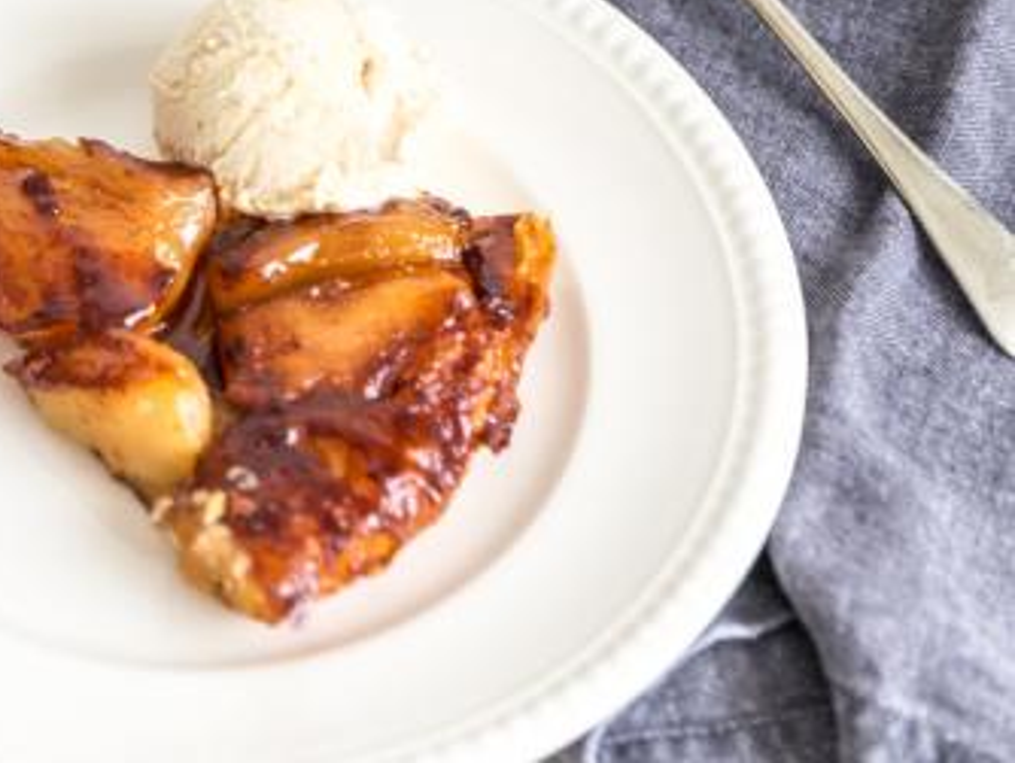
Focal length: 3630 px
Let me know the depth of the scoop of vanilla ice cream.
A) 1396 mm B) 644 mm
B
The spot at pixel (25, 53): how much farther than the spot at pixel (256, 493)?
A) 100 mm B) 158 mm
A
Along the viewing direction, how far away is the spot at pixel (627, 123)?
A) 665 mm B) 343 mm
A
How far away from the viewer does the spot at pixel (642, 110) sit?
A) 374 mm B) 665 mm
B
I'd like to know the distance between the scoop of vanilla ice cream at (293, 98) and the spot at pixel (642, 110).
A) 16 mm B) 34 mm C) 69 mm D) 8 mm
C
Let me check the distance from the spot at pixel (25, 53) to the spot at pixel (627, 123).
A) 233 mm B) 114 mm
B
